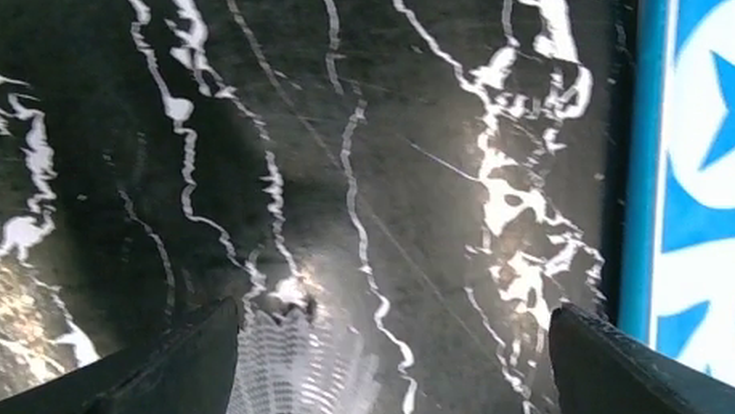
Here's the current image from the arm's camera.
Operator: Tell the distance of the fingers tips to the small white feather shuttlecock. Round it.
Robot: The gap is 9cm.
